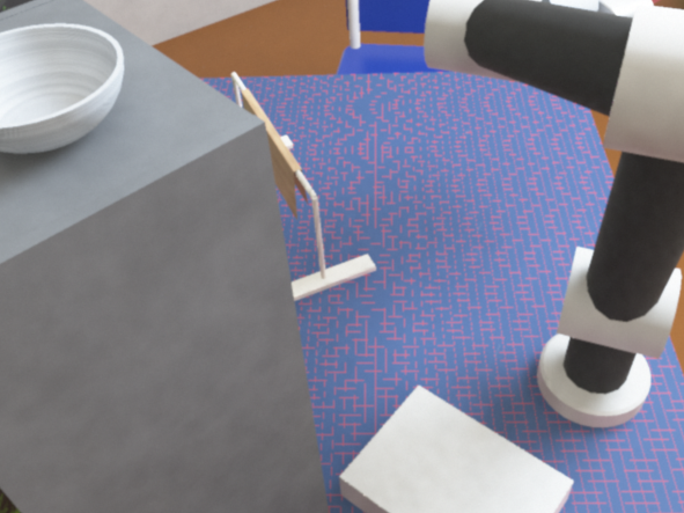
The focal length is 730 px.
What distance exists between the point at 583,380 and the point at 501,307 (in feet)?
0.622

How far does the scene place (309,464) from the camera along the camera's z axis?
74.5 cm

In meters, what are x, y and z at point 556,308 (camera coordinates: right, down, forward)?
(0.310, 0.075, 1.048)

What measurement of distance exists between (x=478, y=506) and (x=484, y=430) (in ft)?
0.318

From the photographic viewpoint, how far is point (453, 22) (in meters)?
0.813

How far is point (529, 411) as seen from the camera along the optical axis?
3.059 ft

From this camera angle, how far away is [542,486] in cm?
81.2

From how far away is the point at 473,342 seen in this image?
1015 mm

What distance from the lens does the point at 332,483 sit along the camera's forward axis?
88.2 cm

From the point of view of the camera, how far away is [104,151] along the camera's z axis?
1.455ft

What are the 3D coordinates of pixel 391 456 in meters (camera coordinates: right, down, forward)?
(0.058, 0.234, 0.850)

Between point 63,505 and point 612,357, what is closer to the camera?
point 63,505

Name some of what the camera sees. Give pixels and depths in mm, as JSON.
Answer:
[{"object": "box", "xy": [451, 478], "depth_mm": 826}, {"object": "bowl", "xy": [28, 87], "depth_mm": 481}]

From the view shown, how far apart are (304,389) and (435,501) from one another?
25.4 centimetres

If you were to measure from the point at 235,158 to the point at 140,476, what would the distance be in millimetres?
264

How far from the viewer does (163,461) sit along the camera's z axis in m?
0.568
